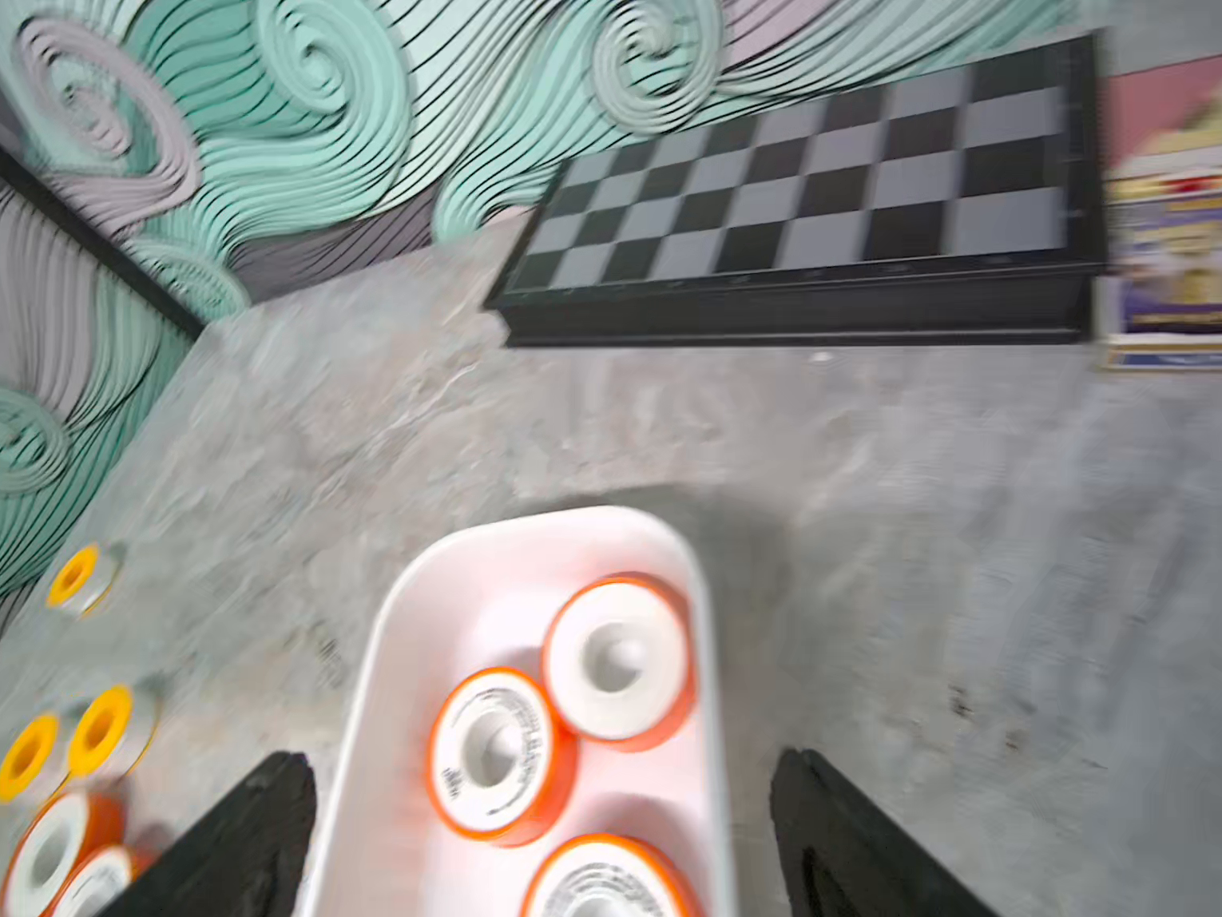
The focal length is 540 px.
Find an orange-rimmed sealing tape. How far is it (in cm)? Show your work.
Location: (608, 896)
Endpoints: (525, 896), (695, 896)
Size in the image = 695 - 525 = 170 px
True size ~ 6.7 cm
Depth = focal length * true size / size in the image = 540 * 6.7 / 170 = 21.3 cm
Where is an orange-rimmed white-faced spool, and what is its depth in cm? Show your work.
Location: (501, 767)
Endpoints: (429, 741), (575, 771)
Size in the image = sqrt((575 - 429)**2 + (771 - 741)**2) = 149 px
True size ~ 7.3 cm
Depth = focal length * true size / size in the image = 540 * 7.3 / 149 = 26.5 cm
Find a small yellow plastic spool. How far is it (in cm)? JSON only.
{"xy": [113, 733], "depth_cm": 38.5}
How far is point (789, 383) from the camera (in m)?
0.315
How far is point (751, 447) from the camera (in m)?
0.305
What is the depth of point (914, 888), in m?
0.067
